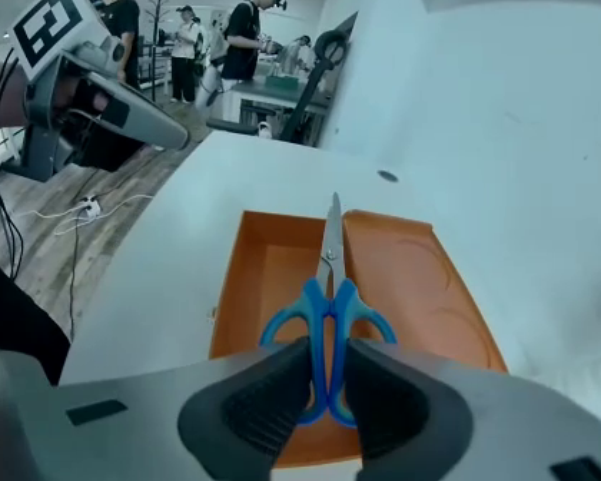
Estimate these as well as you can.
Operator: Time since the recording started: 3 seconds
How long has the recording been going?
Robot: 3 seconds.
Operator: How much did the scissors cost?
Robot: The photo can't tell me what the scissors cost.
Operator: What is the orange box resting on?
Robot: A white table.
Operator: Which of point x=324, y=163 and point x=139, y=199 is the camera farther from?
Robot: Point x=139, y=199.
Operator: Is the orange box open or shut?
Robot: It's open.
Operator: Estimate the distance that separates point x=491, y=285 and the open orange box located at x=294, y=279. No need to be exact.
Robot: 40cm.
